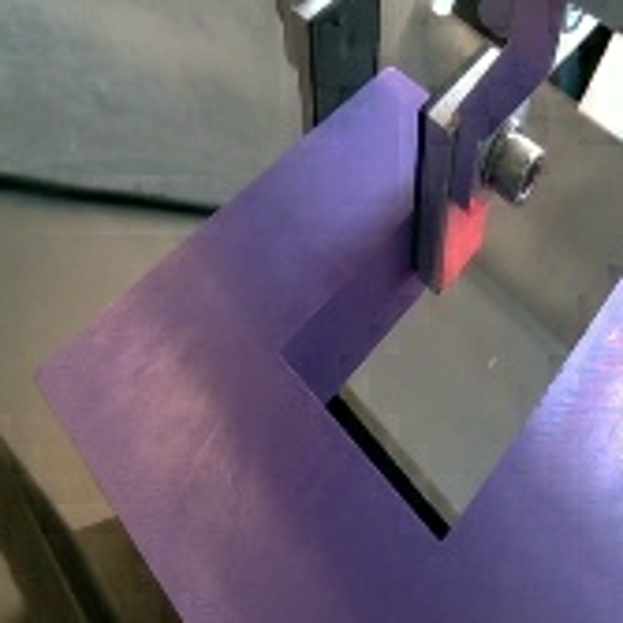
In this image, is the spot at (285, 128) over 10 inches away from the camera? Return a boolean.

true

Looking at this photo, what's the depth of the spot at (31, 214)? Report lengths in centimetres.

25

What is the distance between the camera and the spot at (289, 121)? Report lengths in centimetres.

40

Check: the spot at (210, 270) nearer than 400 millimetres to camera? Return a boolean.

true

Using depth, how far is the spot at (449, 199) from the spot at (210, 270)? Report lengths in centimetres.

7

